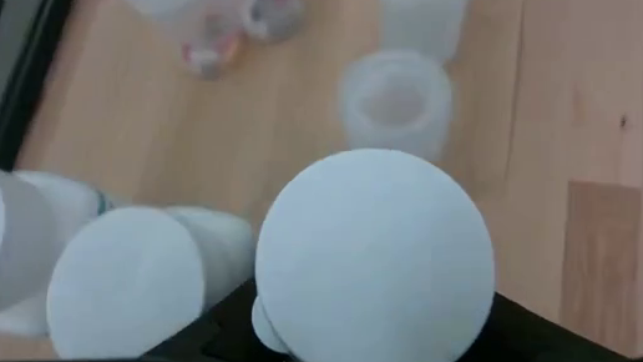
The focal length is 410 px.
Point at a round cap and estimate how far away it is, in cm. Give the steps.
Pixel: (376, 260)
Edge pixels: (256, 269), (492, 269)
Apparent size = 492 - 256 = 236 px
Actual size ≈ 4.0 cm
Depth = focal length × actual size / apparent size = 410 × 4.0 / 236 = 6.9 cm
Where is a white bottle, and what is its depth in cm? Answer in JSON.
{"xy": [424, 5], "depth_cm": 13.8}
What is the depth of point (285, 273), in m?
0.07
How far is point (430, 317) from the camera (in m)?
0.07
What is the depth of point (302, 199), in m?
0.07
